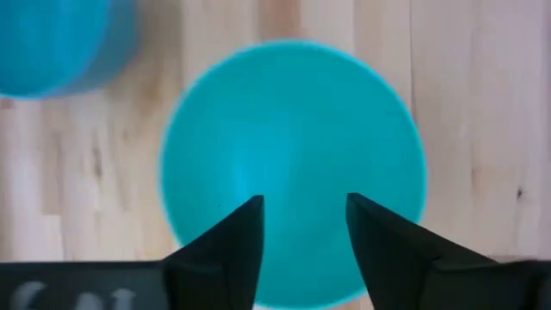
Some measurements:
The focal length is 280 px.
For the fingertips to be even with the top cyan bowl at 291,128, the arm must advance 10.4 cm.
